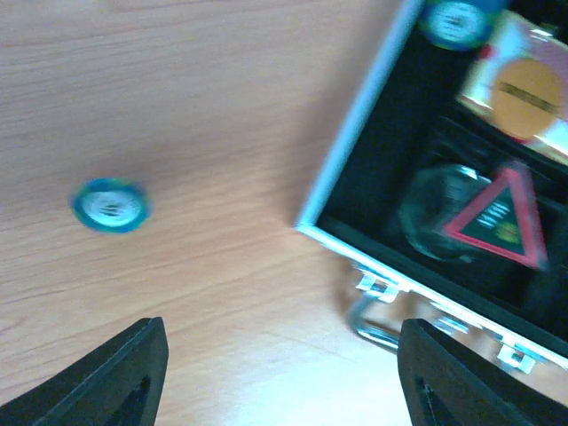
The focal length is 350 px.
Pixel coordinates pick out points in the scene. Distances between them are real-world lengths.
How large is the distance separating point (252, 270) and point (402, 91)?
14.6 cm

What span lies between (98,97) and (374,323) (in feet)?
0.72

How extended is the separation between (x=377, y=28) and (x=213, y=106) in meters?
0.12

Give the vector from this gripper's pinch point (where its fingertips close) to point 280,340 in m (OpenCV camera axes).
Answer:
(-0.001, 0.043, 0.117)

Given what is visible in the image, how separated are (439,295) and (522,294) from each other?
2.71 inches

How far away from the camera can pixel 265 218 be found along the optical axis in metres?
0.22

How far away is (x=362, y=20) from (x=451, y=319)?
20.0 cm

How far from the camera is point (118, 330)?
20.2 cm

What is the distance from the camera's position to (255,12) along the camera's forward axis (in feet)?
0.73

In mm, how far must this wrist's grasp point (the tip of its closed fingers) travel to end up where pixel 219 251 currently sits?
123

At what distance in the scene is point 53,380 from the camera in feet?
0.20

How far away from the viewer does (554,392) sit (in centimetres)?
23.3

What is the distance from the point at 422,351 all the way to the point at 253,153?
0.16 metres

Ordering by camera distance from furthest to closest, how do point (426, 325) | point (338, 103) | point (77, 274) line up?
point (338, 103)
point (77, 274)
point (426, 325)

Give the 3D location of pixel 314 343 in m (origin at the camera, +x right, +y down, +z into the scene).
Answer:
(0.021, 0.079, 0.215)

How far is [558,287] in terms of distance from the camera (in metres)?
0.23

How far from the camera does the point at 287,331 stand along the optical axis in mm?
213

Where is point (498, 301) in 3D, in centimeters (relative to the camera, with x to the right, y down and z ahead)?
(13.4, 5.3, 21.2)

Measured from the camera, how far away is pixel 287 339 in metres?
0.21

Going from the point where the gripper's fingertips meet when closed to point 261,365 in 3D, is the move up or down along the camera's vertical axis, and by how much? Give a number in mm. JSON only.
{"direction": "down", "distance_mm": 57}

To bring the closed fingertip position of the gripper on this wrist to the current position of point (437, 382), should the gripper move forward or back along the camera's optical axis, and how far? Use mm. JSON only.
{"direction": "back", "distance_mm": 23}

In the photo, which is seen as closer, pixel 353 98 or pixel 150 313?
pixel 150 313

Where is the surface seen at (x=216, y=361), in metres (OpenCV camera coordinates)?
(-0.039, 0.088, 0.207)

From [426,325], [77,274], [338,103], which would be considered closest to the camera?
[426,325]

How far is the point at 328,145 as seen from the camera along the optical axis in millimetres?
223

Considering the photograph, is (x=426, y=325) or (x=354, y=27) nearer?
(x=426, y=325)

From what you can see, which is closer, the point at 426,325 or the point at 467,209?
the point at 426,325
